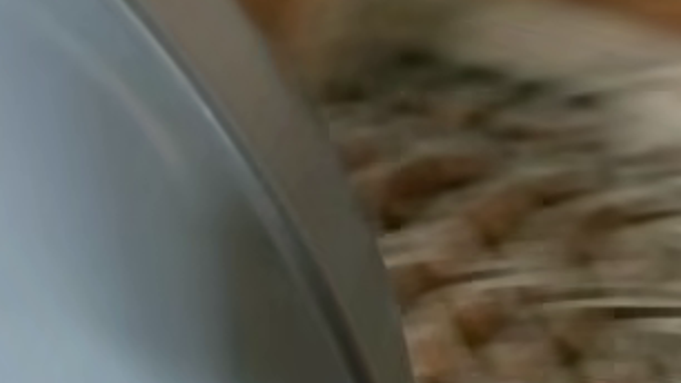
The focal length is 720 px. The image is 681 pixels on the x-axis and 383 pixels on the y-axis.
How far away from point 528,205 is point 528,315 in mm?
59

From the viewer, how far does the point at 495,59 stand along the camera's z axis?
0.398 m

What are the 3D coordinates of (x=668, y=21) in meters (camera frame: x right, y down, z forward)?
(0.196, -0.102, 0.418)

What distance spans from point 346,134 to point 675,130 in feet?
0.605

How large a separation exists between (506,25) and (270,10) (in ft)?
0.428

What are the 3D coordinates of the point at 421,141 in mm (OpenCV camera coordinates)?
(44, -26, 382)

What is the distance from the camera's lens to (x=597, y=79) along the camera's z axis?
396 mm

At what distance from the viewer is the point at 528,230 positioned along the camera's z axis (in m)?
0.383

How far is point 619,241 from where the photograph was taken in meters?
0.386

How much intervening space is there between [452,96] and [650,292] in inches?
5.99

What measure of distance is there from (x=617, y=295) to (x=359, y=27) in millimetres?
203

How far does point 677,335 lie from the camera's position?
379mm

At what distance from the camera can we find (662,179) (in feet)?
1.289

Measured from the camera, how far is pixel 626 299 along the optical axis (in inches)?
14.96

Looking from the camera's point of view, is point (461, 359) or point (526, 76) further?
point (526, 76)

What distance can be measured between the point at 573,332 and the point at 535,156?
0.097 m

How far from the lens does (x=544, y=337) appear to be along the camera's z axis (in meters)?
0.373

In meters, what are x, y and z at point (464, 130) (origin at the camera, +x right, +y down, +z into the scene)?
(0.067, -0.033, 0.387)

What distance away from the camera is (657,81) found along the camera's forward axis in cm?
39.2
